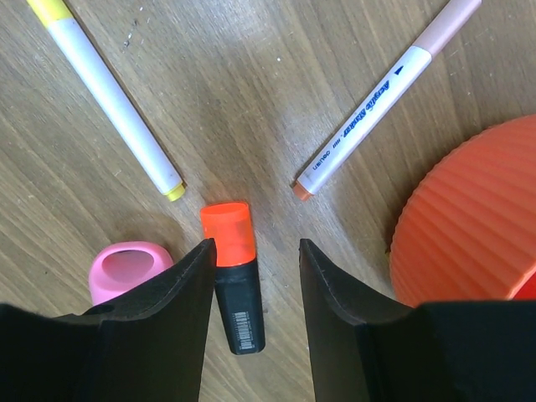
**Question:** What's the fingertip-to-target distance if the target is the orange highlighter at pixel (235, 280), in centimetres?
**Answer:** 4.6 cm.

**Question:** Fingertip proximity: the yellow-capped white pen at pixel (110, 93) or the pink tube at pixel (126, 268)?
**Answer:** The pink tube.

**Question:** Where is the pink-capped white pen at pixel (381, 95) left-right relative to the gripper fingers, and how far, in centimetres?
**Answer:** 6.1 cm right.

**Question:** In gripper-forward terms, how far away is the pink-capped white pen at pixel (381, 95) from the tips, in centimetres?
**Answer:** 6.1 cm.

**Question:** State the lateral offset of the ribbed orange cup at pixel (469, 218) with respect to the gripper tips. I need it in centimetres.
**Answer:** 8.5 cm right.

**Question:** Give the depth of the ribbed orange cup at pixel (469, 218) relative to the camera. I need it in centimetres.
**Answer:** 13.0 cm.

